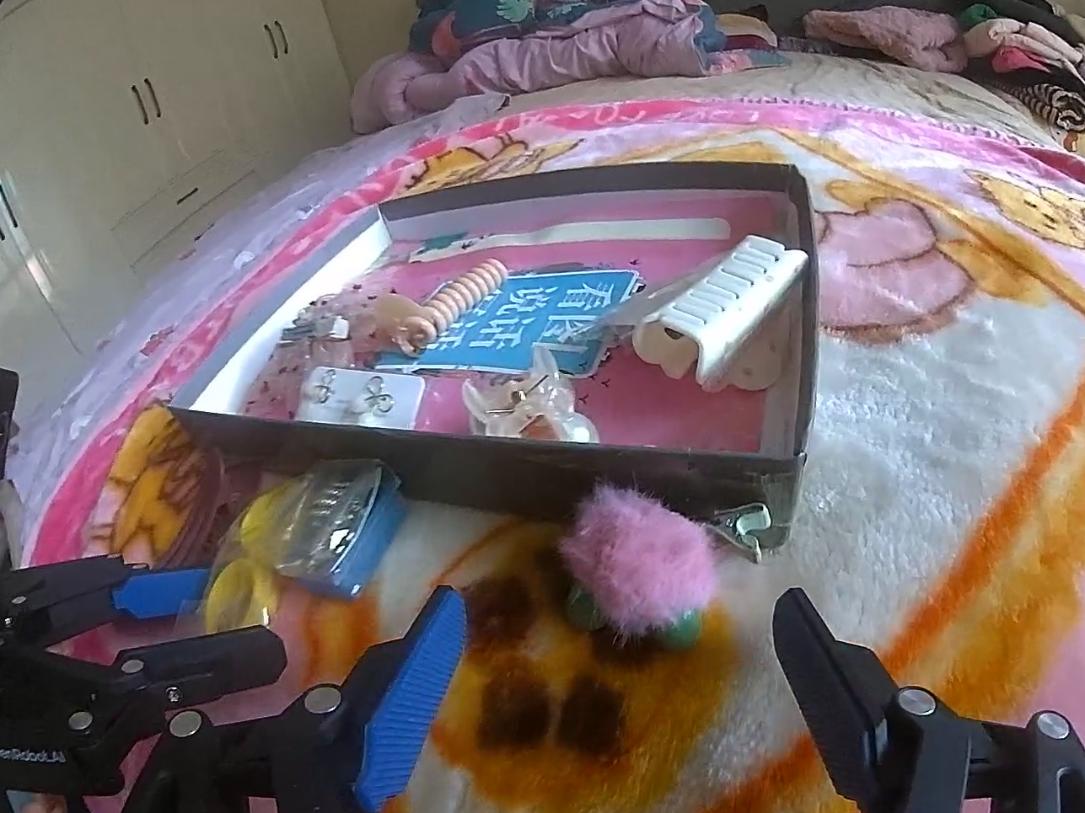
Edge to edge, the pink fluffy pompom seen at [637, 565] spans 4.0 cm.
